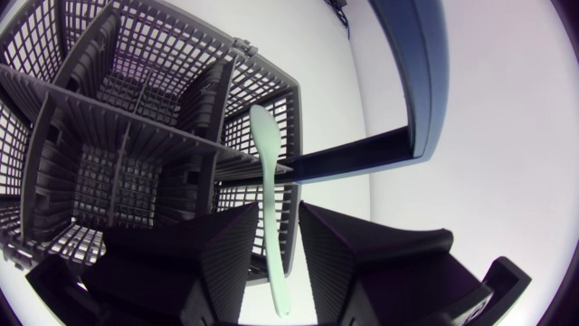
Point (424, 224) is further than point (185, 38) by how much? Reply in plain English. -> By about 0.311m.
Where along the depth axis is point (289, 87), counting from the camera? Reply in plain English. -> About 0.166m from the camera.
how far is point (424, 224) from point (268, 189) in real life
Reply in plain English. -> That's roughly 0.530m.
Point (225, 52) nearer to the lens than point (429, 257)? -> Nope
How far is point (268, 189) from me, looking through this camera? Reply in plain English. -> Roughly 0.114m.
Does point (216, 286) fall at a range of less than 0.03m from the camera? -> Nope
